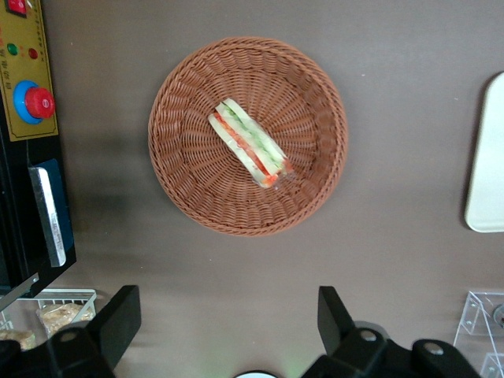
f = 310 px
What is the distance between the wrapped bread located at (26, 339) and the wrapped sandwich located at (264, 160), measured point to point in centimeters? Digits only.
51.6
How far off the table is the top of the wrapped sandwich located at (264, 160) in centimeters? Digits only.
12.5
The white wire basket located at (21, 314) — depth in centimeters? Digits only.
61.3
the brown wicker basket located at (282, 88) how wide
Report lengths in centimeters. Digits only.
28.9
